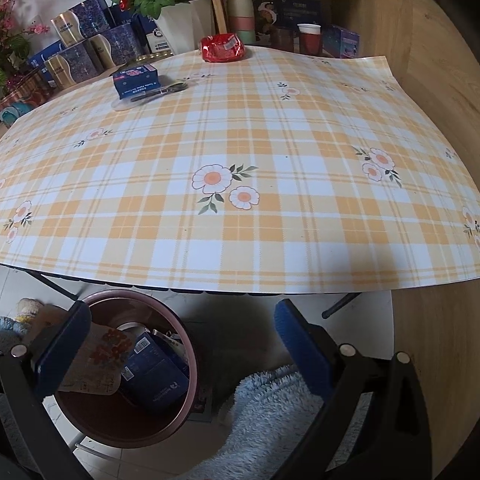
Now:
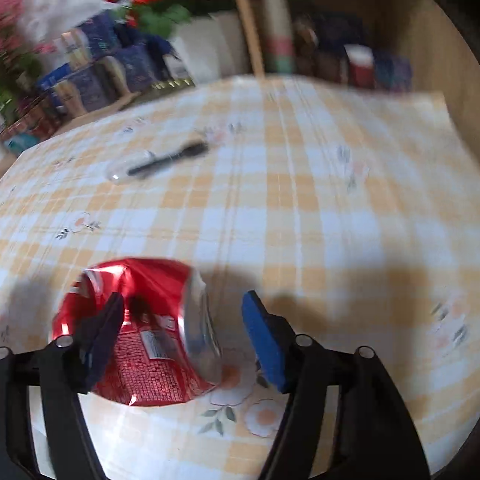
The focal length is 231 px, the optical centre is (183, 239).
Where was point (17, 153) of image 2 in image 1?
[10, 122]
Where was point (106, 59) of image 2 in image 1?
[95, 37]
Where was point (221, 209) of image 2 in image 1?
[198, 110]
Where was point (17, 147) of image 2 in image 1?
[11, 116]
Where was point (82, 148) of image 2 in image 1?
[83, 100]
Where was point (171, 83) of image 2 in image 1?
[151, 56]
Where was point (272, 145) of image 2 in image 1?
[232, 82]
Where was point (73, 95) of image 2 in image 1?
[63, 68]
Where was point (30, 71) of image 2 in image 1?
[21, 51]
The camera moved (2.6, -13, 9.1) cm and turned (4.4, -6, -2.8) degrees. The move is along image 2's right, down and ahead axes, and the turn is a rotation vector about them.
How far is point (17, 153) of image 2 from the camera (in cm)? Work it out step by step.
Same point in image 1: (10, 122)
Lens distortion: too large to triangulate
Depth by eye ~ 69.0 cm
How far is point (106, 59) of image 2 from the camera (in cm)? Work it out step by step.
Same point in image 1: (95, 37)
Lens distortion: too large to triangulate
Depth by eye ~ 54.2 cm
